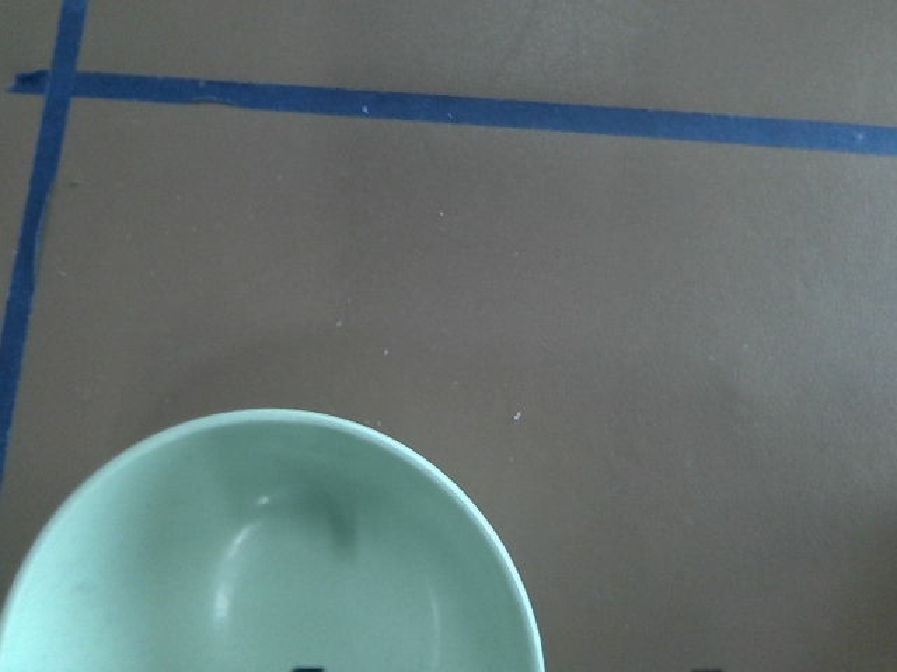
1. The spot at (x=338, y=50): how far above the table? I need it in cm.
0.0
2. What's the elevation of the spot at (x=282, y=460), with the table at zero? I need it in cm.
1.9
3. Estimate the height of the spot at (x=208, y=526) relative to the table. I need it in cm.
1.6
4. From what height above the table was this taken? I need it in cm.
21.7
